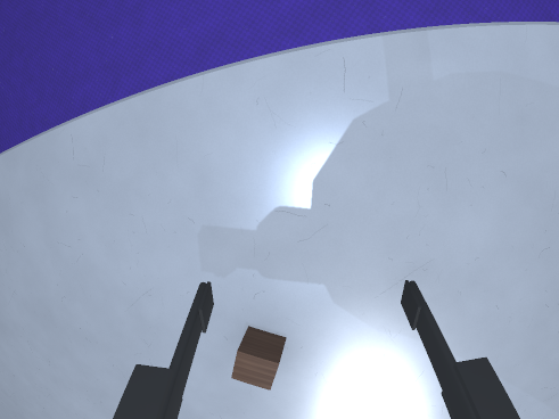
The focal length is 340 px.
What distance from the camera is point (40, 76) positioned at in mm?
1093

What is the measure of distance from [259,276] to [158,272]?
2.45 inches

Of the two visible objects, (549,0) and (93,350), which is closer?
(93,350)

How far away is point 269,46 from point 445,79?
0.900m

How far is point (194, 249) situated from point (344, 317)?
9.0 cm

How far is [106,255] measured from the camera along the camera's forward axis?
19.8cm

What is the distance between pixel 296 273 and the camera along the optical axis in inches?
6.91

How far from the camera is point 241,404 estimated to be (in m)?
0.215

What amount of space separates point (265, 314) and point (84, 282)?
0.131 metres

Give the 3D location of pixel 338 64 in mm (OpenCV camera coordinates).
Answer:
(26, -65, 141)

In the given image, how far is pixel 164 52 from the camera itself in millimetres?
982

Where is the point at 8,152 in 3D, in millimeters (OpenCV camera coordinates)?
(-199, -41, 193)

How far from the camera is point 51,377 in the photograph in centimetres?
26.6

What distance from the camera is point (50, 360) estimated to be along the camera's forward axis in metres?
0.256

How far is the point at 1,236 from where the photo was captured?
0.722ft
